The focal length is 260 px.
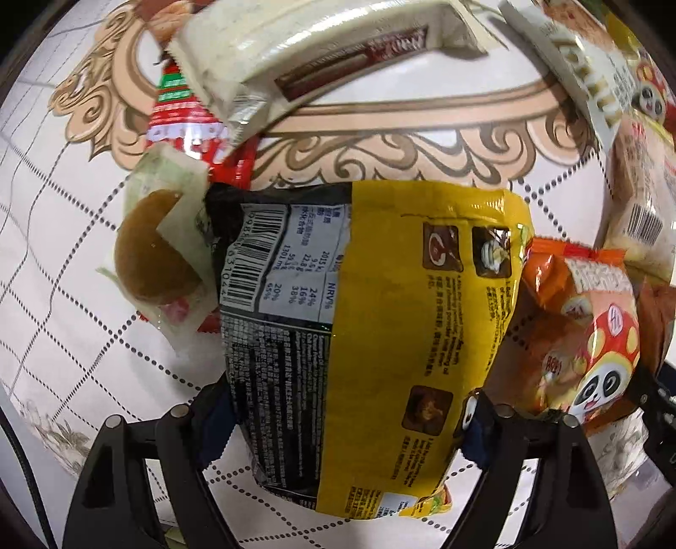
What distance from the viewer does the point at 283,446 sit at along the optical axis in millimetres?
80

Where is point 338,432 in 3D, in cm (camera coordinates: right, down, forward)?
(-0.1, 4.8, 7.4)

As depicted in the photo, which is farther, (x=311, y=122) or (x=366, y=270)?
(x=311, y=122)

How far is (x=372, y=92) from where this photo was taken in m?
0.091

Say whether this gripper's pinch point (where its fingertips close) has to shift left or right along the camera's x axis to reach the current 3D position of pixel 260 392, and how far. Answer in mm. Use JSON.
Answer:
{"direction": "left", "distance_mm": 26}

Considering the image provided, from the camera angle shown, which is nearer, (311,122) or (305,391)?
(305,391)

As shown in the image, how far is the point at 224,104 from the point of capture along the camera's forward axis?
0.078 metres

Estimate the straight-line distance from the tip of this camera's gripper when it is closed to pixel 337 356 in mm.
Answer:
59

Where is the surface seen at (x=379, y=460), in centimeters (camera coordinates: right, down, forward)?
(1.3, 5.9, 7.1)

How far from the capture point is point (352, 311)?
0.241ft

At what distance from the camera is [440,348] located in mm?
68

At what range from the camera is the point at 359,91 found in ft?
0.299

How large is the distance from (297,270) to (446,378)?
5.6cm

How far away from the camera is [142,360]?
12.0cm

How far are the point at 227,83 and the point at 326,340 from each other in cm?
10.4

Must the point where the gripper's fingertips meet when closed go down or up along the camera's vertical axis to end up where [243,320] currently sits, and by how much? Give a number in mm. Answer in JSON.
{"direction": "up", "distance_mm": 23}

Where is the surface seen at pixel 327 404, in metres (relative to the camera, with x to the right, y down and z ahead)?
(-0.004, 0.037, 0.075)

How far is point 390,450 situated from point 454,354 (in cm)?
3.8

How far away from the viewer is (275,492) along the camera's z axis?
0.084 meters

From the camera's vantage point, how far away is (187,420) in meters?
0.065

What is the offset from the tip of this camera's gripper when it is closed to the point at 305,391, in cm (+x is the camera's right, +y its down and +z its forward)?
(-1.0, -0.1, -5.5)

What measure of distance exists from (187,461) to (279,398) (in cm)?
3.8

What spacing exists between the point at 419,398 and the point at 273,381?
1.81 inches

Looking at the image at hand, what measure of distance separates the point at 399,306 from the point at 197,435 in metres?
0.074
